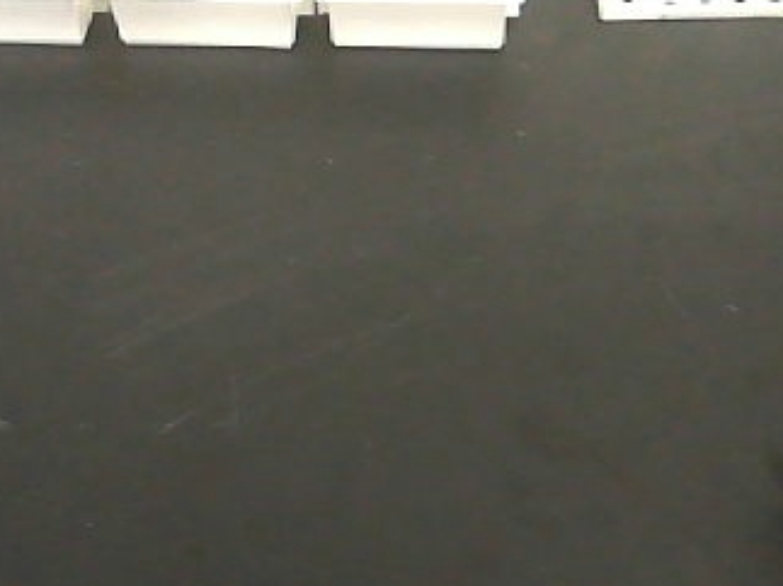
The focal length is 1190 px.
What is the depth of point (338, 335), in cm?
71.8
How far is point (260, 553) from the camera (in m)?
0.613
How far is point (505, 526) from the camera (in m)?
0.628
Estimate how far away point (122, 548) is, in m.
0.615
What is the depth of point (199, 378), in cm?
69.1
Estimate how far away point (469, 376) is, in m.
0.699
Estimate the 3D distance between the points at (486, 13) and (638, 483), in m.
0.415
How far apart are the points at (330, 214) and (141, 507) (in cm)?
25.2
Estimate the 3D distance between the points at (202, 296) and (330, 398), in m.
0.114
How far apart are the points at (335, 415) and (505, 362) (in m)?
0.105
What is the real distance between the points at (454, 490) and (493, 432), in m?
0.048
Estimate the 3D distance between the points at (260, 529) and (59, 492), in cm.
11.2
